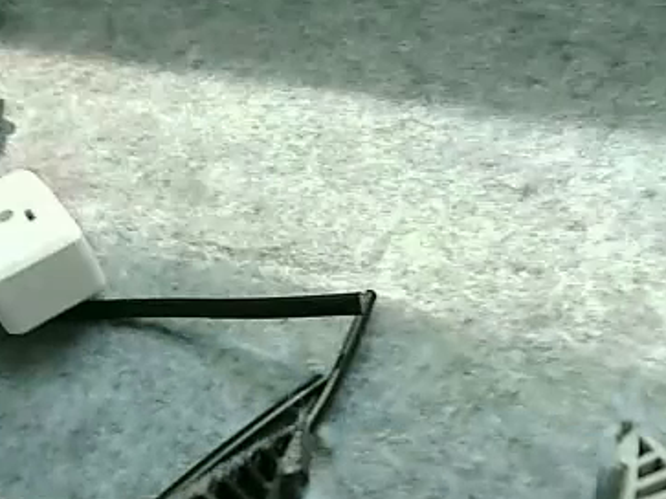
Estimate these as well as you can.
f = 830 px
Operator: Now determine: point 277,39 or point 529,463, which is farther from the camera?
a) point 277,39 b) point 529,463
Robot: a
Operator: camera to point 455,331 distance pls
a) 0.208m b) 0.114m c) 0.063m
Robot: a
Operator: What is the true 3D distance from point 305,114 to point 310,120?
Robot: 0.003m.
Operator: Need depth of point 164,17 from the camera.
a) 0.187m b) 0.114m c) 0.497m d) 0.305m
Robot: d
